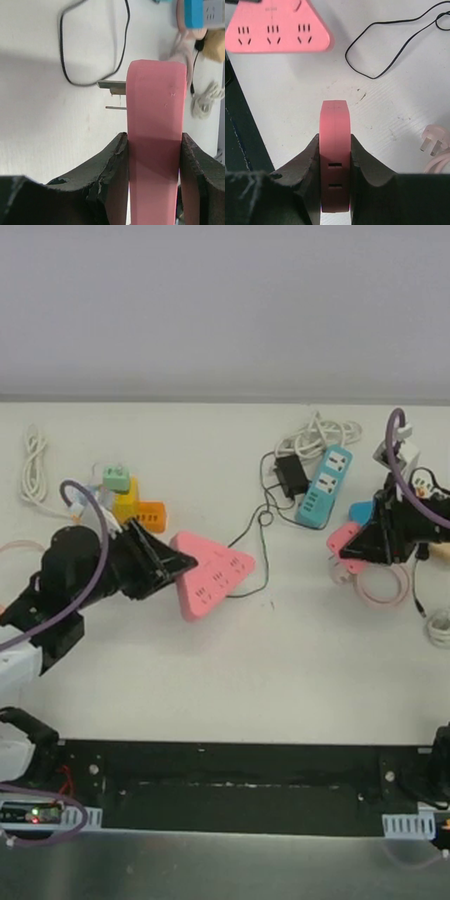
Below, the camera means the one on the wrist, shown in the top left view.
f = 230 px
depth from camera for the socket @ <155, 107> 11.4 centimeters
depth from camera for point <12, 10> 25.0 centimeters
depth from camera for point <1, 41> 24.3 centimeters
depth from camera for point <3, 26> 24.5 centimeters
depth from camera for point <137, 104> 11.6 centimeters
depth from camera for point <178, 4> 38.0 centimeters
